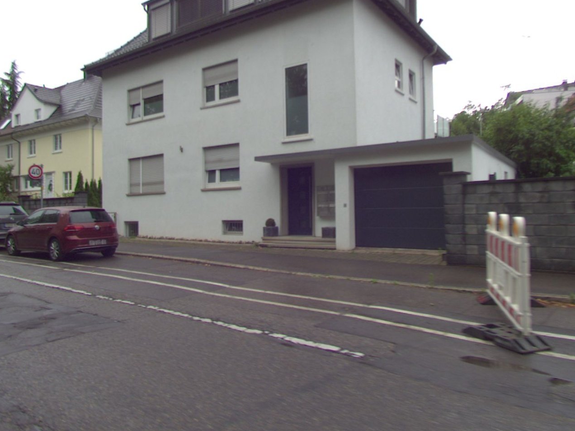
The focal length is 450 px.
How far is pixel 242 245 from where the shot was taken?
48.3 feet

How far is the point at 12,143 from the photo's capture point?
3584cm

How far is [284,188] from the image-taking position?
1457cm

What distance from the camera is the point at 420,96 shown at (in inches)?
715

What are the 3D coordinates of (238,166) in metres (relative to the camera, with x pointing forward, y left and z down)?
(15.64, 1.73, -1.67)

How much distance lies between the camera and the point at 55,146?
33.1 m

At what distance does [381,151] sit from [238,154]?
5.67 meters

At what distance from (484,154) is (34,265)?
11484 millimetres

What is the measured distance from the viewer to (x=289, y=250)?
1283cm

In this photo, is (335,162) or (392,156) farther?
(335,162)

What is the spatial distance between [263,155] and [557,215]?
8.85 m

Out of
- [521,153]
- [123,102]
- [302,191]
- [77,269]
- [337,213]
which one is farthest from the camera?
[123,102]

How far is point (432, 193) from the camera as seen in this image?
11.4m

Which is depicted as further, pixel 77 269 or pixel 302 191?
pixel 302 191

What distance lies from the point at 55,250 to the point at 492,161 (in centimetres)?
1188

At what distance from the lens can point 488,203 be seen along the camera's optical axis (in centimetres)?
914

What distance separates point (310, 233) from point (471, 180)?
19.5ft

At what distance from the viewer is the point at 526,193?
872cm

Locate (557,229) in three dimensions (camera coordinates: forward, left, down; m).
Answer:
(8.45, -4.89, 0.24)

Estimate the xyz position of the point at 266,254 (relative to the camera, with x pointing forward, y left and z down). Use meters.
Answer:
(12.21, 0.56, 1.01)

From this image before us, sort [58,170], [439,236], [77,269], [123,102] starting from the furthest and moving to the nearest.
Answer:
[58,170]
[123,102]
[439,236]
[77,269]

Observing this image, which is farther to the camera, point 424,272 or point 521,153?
point 521,153

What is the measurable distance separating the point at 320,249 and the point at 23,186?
104 ft
